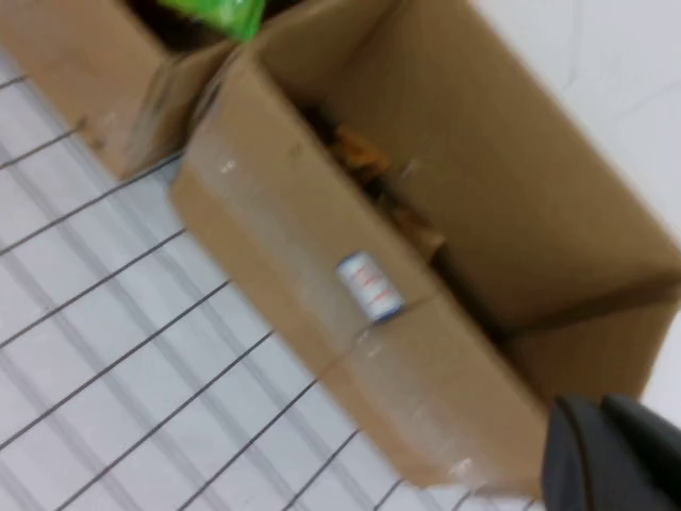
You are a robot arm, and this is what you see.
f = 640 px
is the point at column 76, row 268 further away than 20 centimetres from cam
(yes/no)
yes
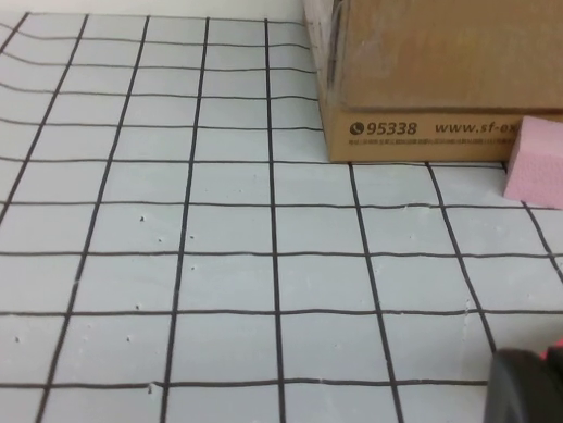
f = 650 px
is the point at column 70, row 229 further away than 10 centimetres from cam
(yes/no)
yes
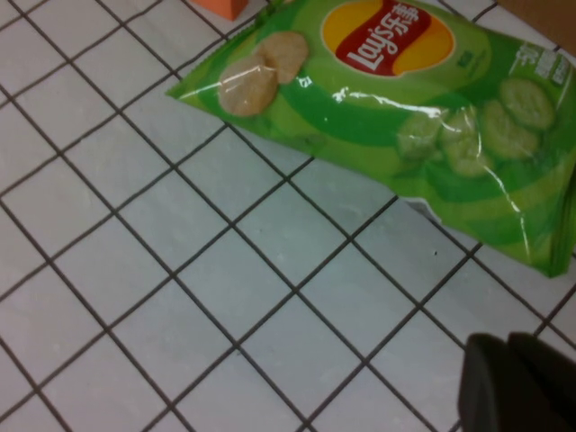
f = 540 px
is the point at column 390, row 412 further away than 10 centimetres from cam
(yes/no)
yes
